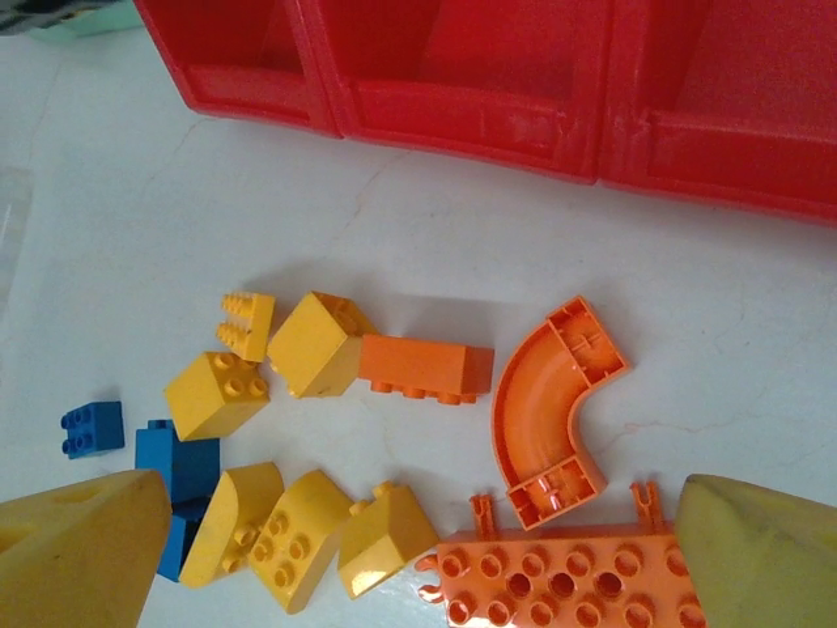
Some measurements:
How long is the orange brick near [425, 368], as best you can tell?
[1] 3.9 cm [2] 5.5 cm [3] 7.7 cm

[2]

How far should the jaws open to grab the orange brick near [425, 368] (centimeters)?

2.4 cm

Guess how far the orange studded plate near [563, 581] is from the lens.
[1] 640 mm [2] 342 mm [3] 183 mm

[3]

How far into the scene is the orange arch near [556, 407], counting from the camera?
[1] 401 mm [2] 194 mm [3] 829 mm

[2]

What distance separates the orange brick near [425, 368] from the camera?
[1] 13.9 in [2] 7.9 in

[2]

